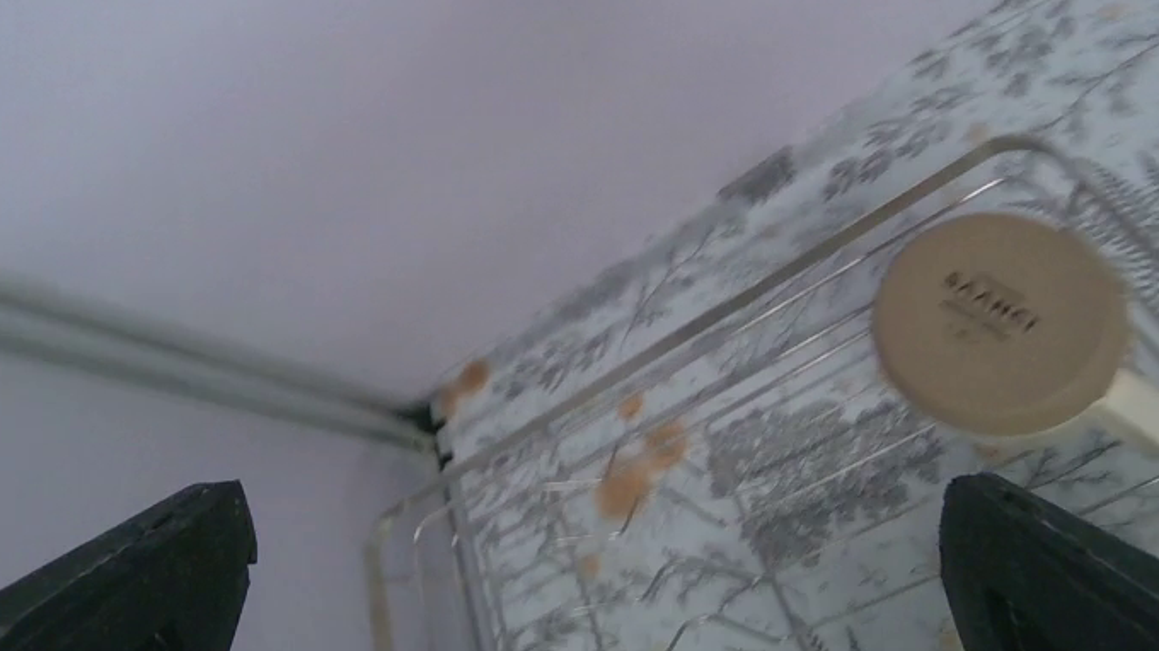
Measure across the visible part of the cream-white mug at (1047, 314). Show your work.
True span ≈ 8.5 cm
Edge pixels: (1038, 444), (1054, 227)
Apparent span = √((1054 - 1038)² + (444 - 227)²) = 218 px
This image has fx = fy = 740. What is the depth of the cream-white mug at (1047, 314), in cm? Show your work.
Distance from the camera = focal length × true span / apparent span = 740 × 8.5 / 218 = 28.9 cm
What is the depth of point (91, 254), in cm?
39.2
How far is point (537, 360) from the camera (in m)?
0.545
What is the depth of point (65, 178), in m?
0.353
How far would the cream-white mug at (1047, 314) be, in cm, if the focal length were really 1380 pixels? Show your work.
Distance from the camera = focal length × true span / apparent span = 1380 × 8.5 / 218 = 53.8 cm
